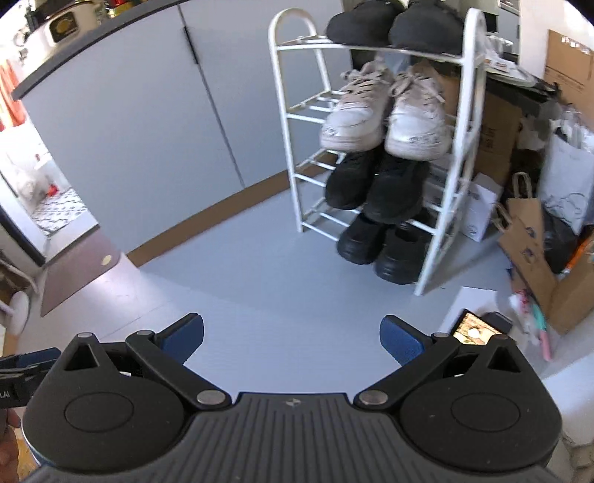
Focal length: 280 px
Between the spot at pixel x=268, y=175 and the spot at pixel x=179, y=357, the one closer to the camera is the spot at pixel x=179, y=357.
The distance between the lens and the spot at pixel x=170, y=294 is 80.9 centimeters.
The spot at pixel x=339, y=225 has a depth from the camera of 85.4 centimeters.
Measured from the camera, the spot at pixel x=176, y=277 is 84.9 centimeters away.
